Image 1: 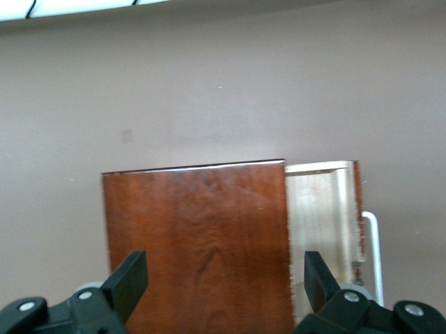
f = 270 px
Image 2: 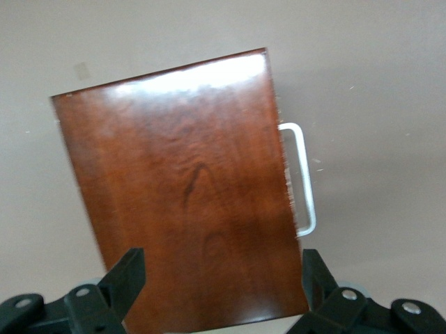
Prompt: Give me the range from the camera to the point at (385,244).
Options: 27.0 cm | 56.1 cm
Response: 56.1 cm

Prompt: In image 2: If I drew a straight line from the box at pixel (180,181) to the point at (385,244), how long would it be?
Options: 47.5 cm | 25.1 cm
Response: 47.5 cm

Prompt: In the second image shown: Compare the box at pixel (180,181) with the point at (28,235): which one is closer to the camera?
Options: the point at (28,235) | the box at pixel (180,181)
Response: the box at pixel (180,181)

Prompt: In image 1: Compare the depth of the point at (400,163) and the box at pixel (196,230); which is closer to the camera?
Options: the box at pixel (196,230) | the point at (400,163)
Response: the box at pixel (196,230)

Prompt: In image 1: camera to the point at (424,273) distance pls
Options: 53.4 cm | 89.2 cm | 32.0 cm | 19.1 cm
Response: 53.4 cm

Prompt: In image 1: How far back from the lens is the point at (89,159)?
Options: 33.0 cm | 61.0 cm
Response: 61.0 cm

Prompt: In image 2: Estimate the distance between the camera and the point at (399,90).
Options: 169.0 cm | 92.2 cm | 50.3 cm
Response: 50.3 cm

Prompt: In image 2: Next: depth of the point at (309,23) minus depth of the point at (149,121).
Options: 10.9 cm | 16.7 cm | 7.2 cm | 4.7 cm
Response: 16.7 cm

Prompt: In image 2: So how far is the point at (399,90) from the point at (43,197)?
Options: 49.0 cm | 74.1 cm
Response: 74.1 cm

